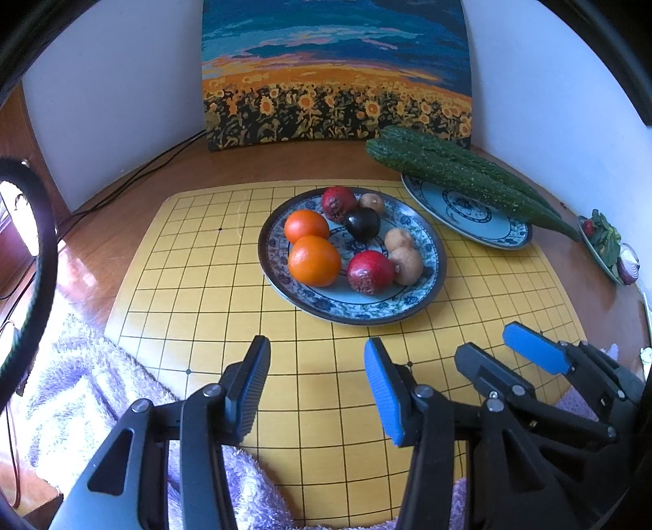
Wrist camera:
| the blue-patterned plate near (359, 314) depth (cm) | 15.6 |
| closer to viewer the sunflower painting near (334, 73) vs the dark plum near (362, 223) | dark plum |
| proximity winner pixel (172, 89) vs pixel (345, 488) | pixel (345, 488) |
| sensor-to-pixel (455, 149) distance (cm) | 23.7 |
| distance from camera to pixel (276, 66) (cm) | 28.1 |
